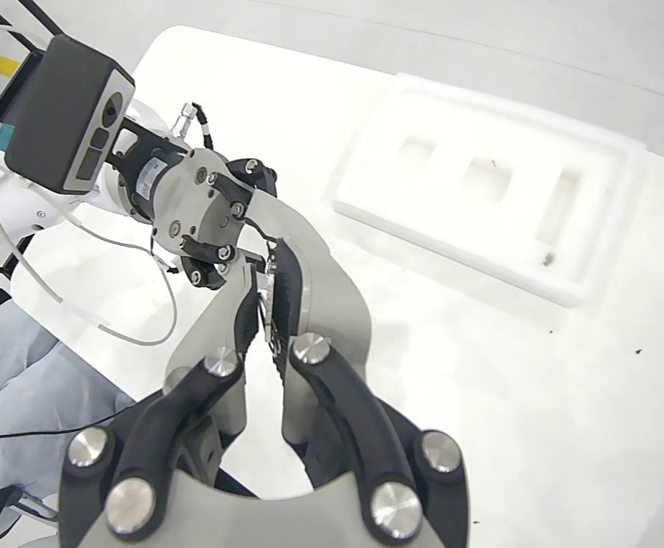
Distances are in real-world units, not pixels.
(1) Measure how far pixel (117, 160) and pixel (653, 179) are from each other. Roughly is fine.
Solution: It comes to 60 centimeters.
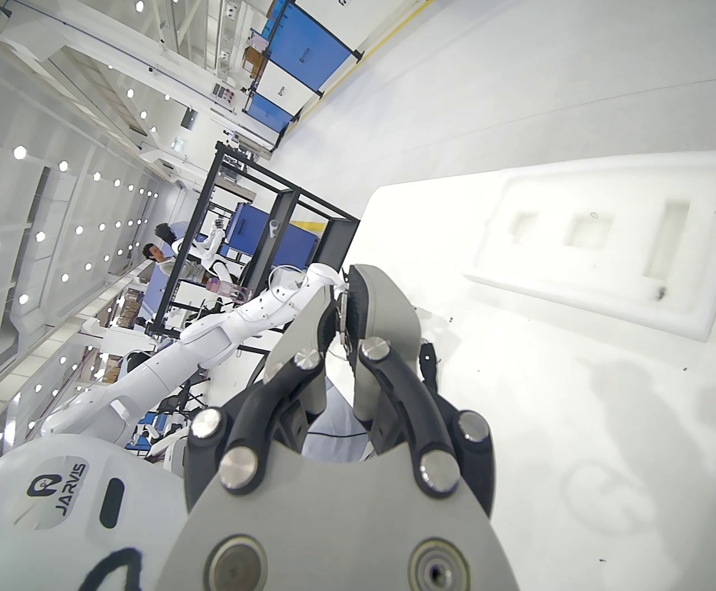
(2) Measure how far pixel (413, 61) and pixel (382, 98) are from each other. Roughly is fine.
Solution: It comes to 40 centimeters.
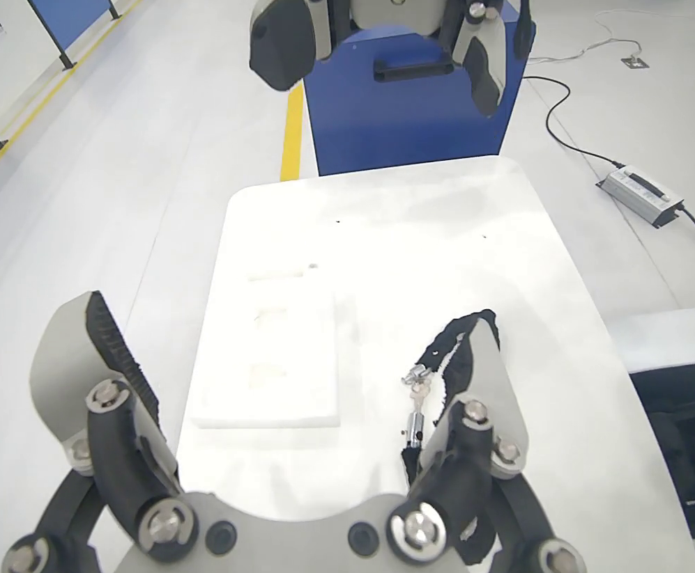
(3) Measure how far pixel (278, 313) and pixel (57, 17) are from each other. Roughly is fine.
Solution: It comes to 464 centimeters.
